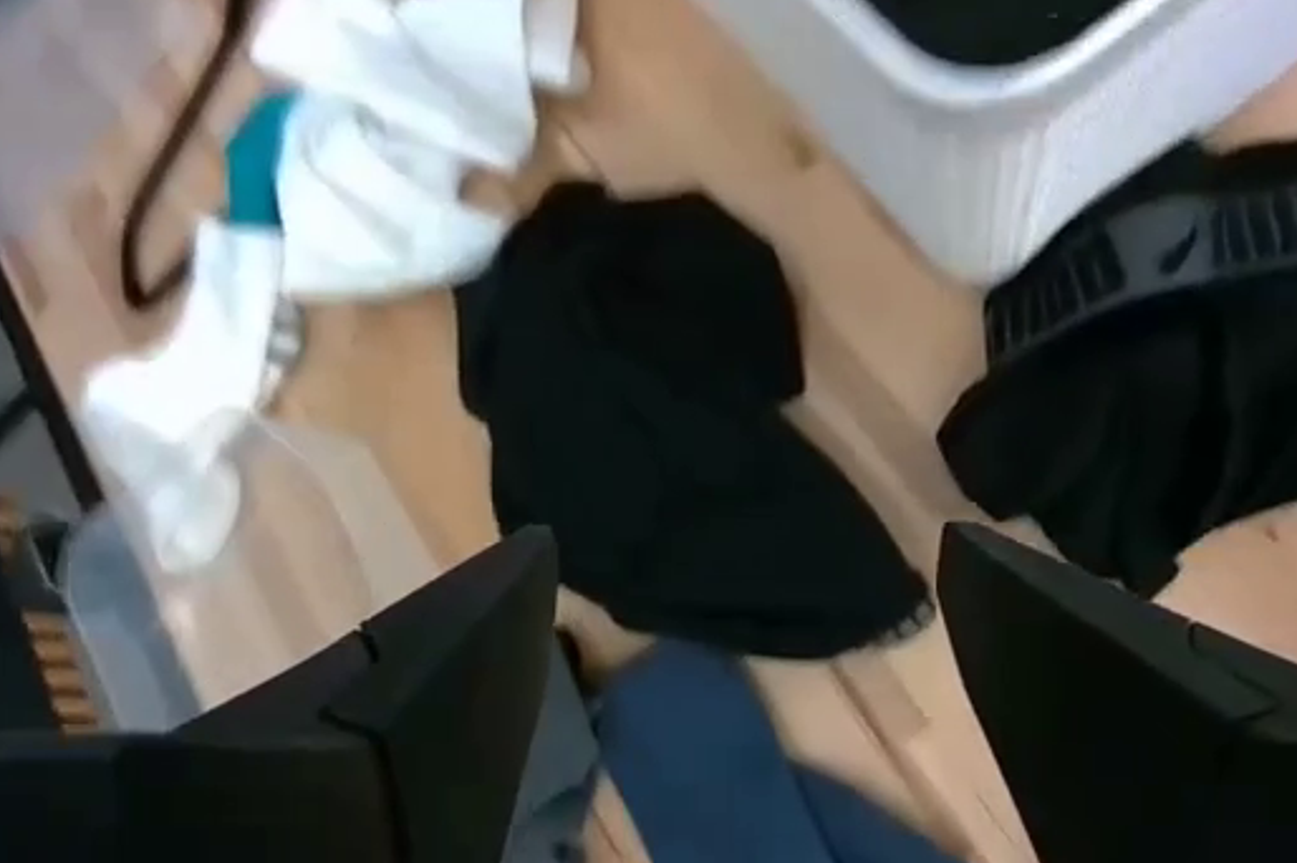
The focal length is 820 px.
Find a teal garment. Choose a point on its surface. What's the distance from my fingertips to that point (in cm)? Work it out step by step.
Where the fingertips would meet: pixel (770, 563), depth ≈ 10.9 cm
Teal garment: pixel (258, 137), depth ≈ 45.8 cm
Ahead = object depth - fingertip depth = 45.8 - 10.9 = 34.9 cm
Right of the fingertips ≈ -25.4 cm
Down from the fingertips ≈ -18.0 cm
Total distance = √(ahead² + right² + down²) = √(34.9² + (-25.4)² + (-18.0)²) = 46.8 cm
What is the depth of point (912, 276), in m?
0.354
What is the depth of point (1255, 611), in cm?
29.9
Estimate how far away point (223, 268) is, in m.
0.459
